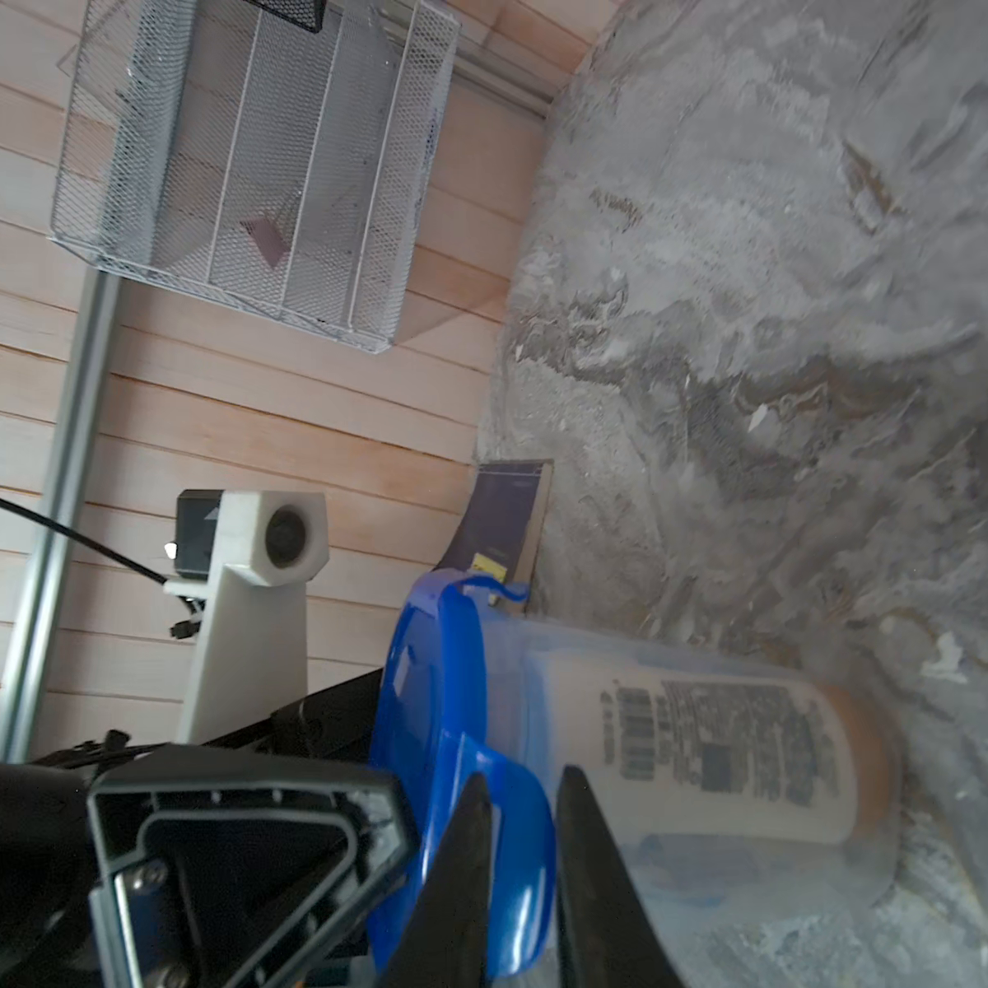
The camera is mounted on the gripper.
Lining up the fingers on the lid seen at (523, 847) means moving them 0 cm to the left and 1 cm down.
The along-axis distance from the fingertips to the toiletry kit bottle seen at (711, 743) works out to 3 cm.
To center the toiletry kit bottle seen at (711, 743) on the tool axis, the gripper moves 5 cm to the right and 3 cm down.
